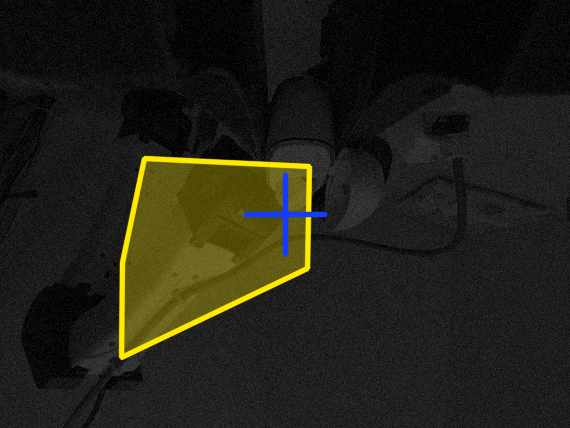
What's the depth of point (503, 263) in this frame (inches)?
31.3

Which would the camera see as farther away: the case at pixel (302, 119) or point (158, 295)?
point (158, 295)

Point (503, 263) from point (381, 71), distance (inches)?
35.4

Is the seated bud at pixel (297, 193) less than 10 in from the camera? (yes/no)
Yes

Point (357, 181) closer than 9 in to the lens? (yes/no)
Yes

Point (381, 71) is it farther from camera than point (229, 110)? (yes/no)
No

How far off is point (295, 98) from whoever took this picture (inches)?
4.4

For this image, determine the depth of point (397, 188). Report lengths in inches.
29.3

